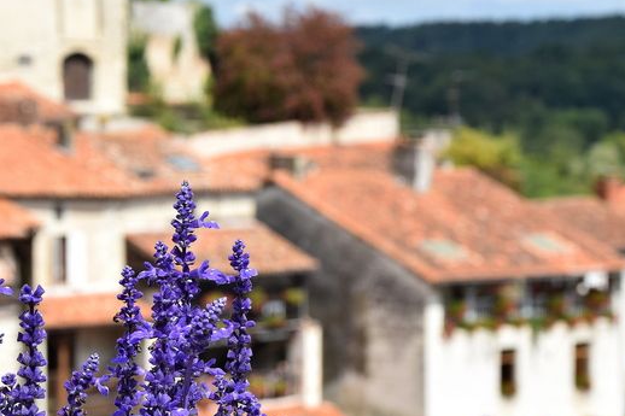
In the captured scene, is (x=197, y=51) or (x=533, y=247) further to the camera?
(x=197, y=51)

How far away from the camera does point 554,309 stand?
42601 millimetres

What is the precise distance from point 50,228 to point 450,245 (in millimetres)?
11259

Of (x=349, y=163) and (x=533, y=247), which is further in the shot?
(x=349, y=163)

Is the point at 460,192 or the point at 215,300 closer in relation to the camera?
the point at 215,300

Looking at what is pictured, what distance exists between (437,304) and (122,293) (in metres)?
36.4

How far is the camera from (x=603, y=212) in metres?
55.6

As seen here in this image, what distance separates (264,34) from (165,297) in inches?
2176

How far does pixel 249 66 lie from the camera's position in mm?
57827

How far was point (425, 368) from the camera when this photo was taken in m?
39.9

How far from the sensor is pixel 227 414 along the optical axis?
13.0 ft

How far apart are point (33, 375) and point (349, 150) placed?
169 ft

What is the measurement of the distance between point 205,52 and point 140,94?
5452 millimetres

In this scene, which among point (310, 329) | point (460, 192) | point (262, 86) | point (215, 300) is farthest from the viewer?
point (262, 86)

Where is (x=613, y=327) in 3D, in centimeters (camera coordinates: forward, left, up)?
(4405, -820, -325)

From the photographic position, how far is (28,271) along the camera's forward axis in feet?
118

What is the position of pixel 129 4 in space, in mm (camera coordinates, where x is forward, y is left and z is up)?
(63479, 7175, 8001)

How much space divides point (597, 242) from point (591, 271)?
4.83m

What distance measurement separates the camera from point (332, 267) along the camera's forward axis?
41.4 m

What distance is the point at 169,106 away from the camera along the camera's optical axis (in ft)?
186

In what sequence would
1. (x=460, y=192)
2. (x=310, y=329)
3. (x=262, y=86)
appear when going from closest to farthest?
1. (x=310, y=329)
2. (x=460, y=192)
3. (x=262, y=86)

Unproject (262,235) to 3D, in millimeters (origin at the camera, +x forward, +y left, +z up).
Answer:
(39732, 1232, -683)

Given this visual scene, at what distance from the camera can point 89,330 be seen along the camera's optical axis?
3378 cm
